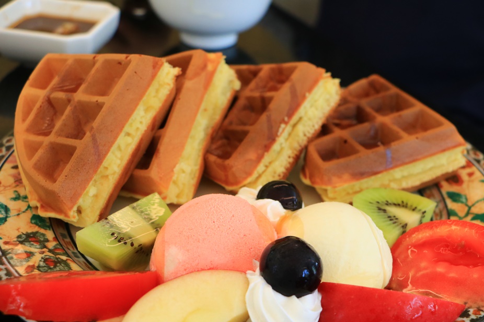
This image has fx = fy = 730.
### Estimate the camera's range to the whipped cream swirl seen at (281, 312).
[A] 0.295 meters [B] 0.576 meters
[A] 0.295 meters

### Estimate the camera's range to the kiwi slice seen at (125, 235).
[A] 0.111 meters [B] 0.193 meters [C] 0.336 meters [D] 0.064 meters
[C] 0.336 meters

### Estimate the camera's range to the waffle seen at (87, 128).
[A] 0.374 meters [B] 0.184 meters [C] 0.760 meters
[A] 0.374 meters

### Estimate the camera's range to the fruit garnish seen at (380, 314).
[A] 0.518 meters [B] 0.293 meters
[B] 0.293 meters

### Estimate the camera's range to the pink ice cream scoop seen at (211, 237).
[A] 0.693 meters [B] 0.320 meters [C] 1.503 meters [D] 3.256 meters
[B] 0.320 meters

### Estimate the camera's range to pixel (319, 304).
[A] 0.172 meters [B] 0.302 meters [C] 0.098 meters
[B] 0.302 meters

